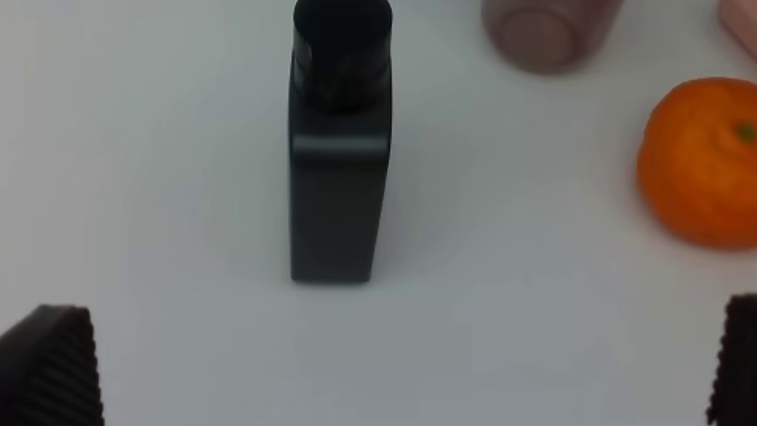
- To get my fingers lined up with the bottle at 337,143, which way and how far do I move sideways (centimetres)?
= 1.6 to the left
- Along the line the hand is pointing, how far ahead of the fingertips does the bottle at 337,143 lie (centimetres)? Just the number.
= 16.5
